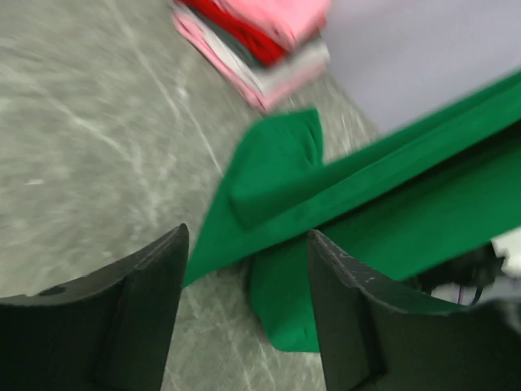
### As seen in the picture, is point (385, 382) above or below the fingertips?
Below.

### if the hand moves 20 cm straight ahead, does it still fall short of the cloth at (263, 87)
Yes.

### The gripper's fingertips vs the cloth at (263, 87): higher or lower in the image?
Lower.

